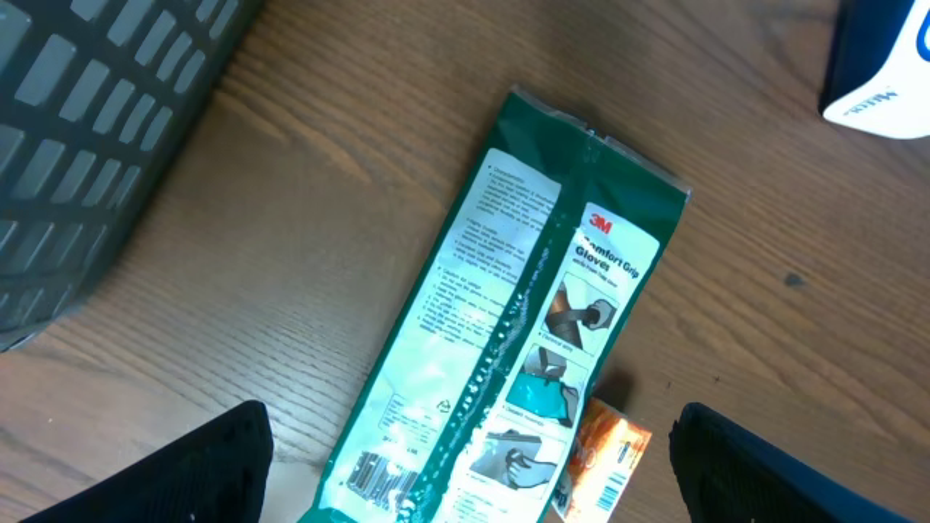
(1) Along the approach direction, how far must the gripper still advance to reach the barcode at x=382, y=480, in mm? Roughly is fine. Answer in a sentence.
Solution: The along-axis distance from the fingertips to the barcode at x=382, y=480 works out to 124 mm.
(2) Along the approach direction, how far must the gripper still advance to reach the green plastic glove packet at x=451, y=455, in mm? Roughly is fine. Answer in a sentence.
Solution: The along-axis distance from the fingertips to the green plastic glove packet at x=451, y=455 works out to 131 mm.
(3) Which way should the end effector shift to line up with the barcode at x=382, y=480, left or right? Answer in a sentence.
Solution: To bring the tool in line with the barcode at x=382, y=480, nudge it left.
(4) You're looking through the wrist camera. How would you move to aim straight at the green plastic glove packet at x=451, y=455, in mm? Roughly is fine. Answer in a sentence.
Solution: The lateral and vertical move bringing the gripper in line with the green plastic glove packet at x=451, y=455 is 10 mm left and 155 mm down.
(5) Identify whether the end effector should move up or down in the wrist image to point at the barcode at x=382, y=480. Answer in a sentence.
Solution: In the camera picture, the vertical way to aim at the barcode at x=382, y=480 is down.
